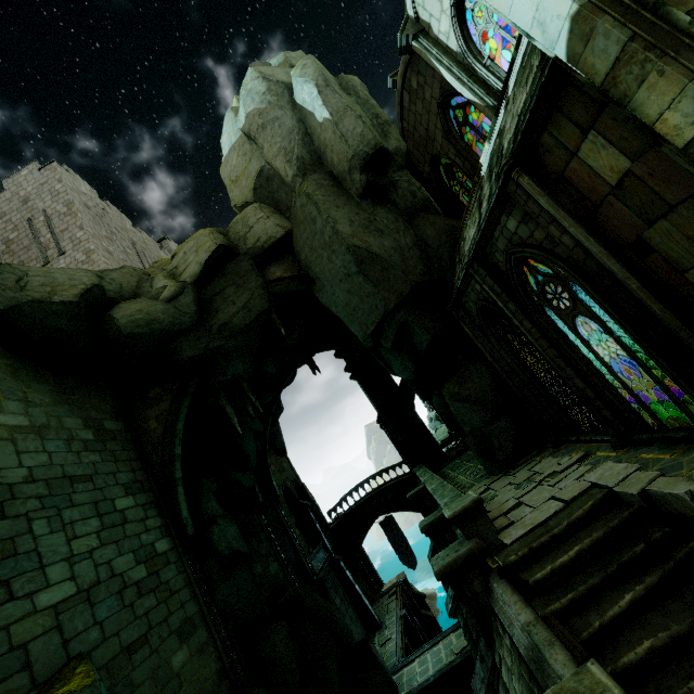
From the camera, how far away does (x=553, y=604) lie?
17.9 feet

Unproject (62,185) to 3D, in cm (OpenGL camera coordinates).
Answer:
(-1625, 919, -1981)

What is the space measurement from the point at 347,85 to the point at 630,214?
528 inches

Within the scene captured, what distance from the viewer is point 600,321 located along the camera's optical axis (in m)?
6.83

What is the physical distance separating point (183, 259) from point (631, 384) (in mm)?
16232

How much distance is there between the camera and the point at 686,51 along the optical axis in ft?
10.2

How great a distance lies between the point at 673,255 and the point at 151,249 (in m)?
30.7

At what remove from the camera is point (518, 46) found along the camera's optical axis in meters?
6.31

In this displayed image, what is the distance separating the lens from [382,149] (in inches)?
505

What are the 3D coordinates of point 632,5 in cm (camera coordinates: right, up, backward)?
(267, 318, -324)

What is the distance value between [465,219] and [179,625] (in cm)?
1549

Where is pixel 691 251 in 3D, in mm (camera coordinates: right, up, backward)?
(4538, 1265, -4574)

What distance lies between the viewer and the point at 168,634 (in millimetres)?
10188

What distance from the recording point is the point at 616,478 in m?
6.73

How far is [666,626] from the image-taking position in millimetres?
4570

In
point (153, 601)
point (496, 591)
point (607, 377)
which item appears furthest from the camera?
point (153, 601)

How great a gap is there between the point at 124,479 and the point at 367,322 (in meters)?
10.5

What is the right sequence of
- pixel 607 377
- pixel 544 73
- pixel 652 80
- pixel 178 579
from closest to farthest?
pixel 652 80 → pixel 544 73 → pixel 607 377 → pixel 178 579

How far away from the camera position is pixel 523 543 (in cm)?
677

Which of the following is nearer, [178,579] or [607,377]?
[607,377]

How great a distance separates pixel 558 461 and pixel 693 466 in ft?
14.1

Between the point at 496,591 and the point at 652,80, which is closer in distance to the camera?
the point at 652,80

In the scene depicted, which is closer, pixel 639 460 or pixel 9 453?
pixel 639 460
